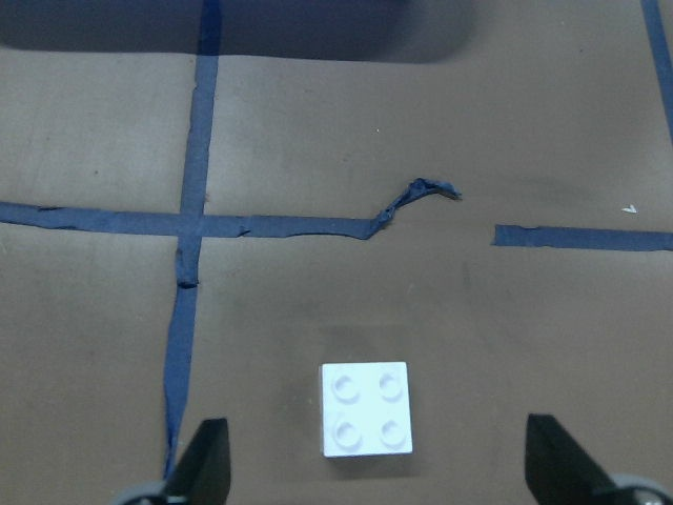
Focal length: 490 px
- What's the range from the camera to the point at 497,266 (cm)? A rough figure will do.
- Roughly 22 centimeters from the viewpoint.
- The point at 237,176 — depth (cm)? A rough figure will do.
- Somewhere near 22 centimeters.
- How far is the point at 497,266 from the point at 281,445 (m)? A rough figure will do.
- That's roughly 0.12 meters.
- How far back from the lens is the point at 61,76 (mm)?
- 225 millimeters from the camera.
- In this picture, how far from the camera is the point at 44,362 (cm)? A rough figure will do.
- That's 19 centimeters.
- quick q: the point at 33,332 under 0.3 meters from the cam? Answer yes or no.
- Yes.
